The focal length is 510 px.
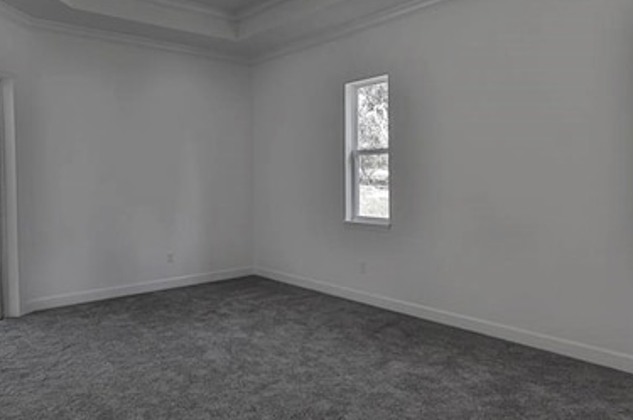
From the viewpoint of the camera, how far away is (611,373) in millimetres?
3337

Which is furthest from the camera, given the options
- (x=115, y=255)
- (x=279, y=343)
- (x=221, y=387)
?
(x=115, y=255)

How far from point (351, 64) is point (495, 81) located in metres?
1.60

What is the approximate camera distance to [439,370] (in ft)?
11.2

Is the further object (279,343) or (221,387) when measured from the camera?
(279,343)

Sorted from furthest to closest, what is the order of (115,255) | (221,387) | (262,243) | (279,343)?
(262,243)
(115,255)
(279,343)
(221,387)

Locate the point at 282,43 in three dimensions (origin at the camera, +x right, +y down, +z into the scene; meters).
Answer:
(-0.39, -1.90, 5.65)

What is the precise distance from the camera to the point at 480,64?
403 centimetres

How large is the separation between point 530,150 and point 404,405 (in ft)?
6.80

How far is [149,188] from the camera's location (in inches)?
219

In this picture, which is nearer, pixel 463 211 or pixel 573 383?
pixel 573 383

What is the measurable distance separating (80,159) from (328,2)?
289 cm

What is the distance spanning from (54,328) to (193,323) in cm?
115

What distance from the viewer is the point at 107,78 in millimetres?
5187

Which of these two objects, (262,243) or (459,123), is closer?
(459,123)

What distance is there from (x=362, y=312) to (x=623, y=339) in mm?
2089

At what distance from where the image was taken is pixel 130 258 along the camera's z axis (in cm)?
546

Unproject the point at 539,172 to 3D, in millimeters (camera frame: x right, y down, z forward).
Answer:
(1617, -279, 3739)

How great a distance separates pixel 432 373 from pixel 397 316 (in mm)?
1303

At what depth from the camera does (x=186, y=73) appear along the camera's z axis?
5776mm

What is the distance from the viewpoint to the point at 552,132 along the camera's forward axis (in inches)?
144

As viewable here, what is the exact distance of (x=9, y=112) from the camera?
4.51 metres

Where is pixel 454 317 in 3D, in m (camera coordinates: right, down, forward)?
(1.15, 0.89, 4.32)
